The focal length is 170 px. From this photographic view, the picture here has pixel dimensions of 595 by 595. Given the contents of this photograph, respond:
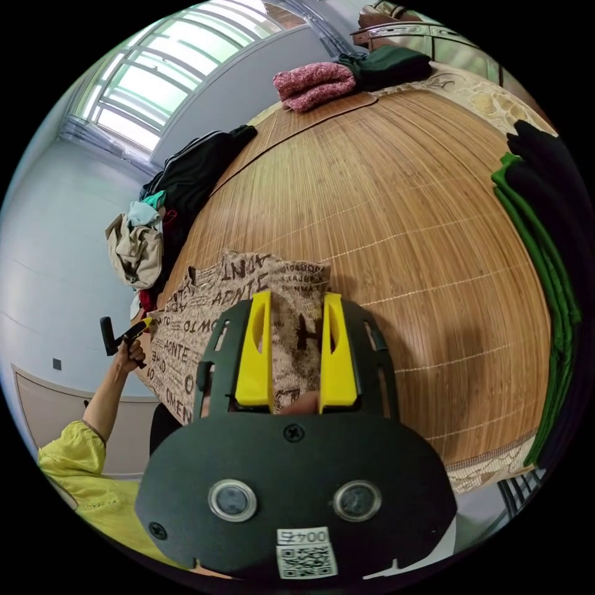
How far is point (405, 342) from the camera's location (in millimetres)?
126

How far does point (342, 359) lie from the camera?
74 millimetres

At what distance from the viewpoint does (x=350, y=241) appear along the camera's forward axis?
7.09 inches

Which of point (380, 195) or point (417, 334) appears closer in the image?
point (417, 334)

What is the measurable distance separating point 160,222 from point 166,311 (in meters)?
0.355

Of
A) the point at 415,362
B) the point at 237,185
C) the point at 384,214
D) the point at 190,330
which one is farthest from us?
the point at 237,185

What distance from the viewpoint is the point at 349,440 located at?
4.2 centimetres

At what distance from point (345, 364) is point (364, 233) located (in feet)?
0.504

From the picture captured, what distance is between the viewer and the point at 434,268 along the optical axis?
0.412 ft

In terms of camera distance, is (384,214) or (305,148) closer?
(384,214)

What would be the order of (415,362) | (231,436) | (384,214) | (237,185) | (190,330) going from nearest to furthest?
(231,436), (415,362), (384,214), (190,330), (237,185)

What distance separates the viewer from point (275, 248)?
0.798 feet

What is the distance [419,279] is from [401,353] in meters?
0.068

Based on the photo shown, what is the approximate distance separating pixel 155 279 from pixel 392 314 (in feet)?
2.524

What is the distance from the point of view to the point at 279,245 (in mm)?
241

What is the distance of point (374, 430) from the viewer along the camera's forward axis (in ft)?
0.144

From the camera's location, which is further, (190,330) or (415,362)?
(190,330)

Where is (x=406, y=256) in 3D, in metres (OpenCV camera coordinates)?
(0.104, -0.045, 0.142)

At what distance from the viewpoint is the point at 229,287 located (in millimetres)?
259

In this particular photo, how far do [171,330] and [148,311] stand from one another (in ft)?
1.373

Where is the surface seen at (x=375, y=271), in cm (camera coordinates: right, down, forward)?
(7.6, -3.1, 15.6)

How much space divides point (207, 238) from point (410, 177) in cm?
47.2

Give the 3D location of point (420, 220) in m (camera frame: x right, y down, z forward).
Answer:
(0.128, -0.086, 0.141)
